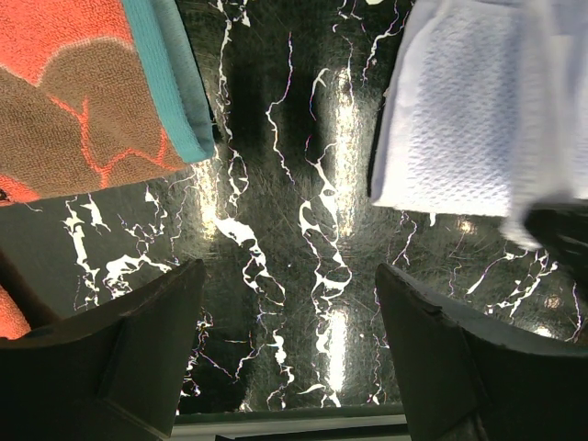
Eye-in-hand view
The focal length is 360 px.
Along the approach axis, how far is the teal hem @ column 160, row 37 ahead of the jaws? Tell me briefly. It's 8.8 centimeters.
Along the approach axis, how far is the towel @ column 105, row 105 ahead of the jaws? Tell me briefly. It's 7.2 centimeters.
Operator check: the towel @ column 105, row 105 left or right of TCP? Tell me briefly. The towel @ column 105, row 105? left.
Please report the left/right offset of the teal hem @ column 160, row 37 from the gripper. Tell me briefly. Looks like 6.0 centimeters left.
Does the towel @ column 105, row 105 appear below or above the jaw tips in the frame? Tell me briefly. In the frame, the towel @ column 105, row 105 is above the jaw tips.
